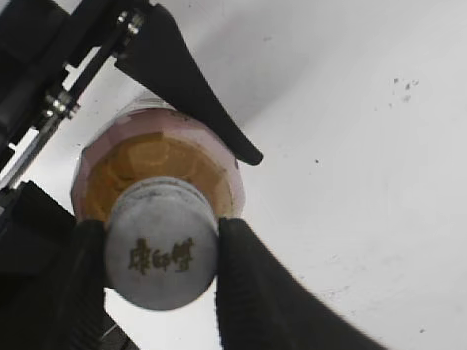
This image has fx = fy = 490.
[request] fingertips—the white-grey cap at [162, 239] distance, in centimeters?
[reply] 0.5 centimeters.
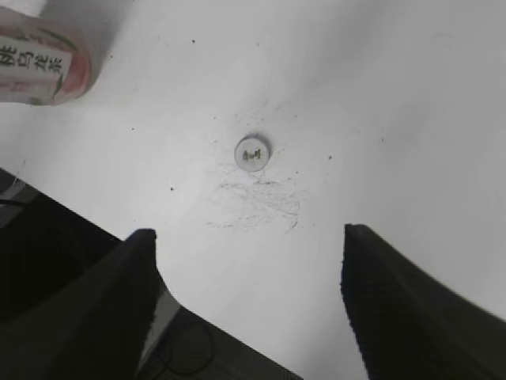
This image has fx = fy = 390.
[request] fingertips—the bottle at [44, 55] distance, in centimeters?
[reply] 21.3 centimeters.
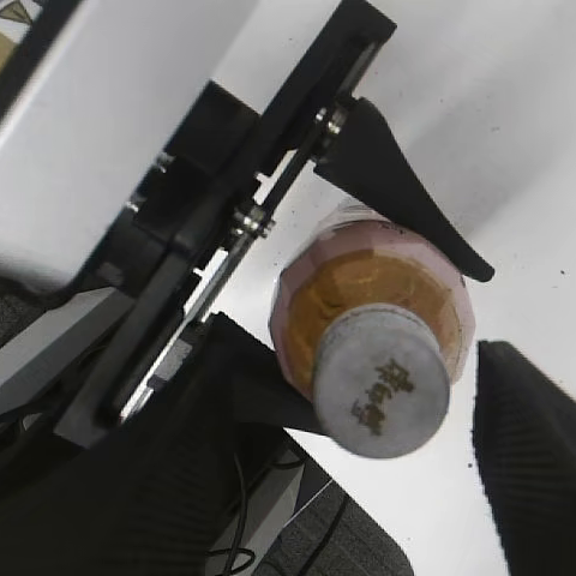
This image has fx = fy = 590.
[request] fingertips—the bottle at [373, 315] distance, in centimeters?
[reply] 1.9 centimeters.
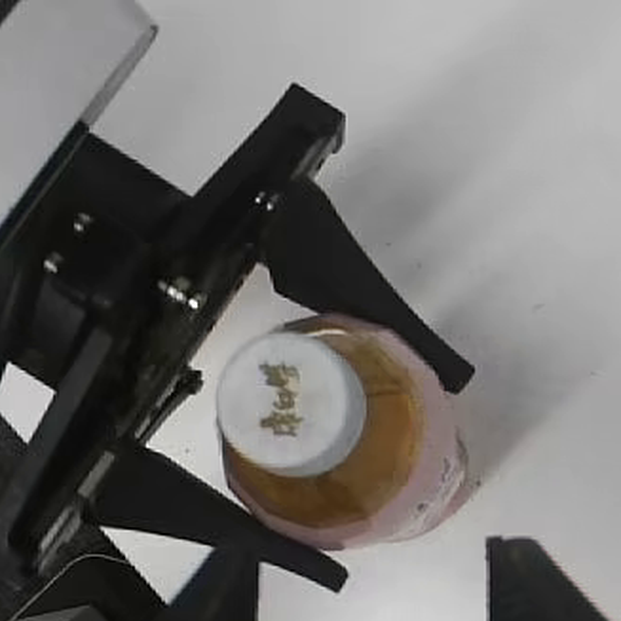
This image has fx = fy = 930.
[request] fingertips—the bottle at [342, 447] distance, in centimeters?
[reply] 8.3 centimeters.
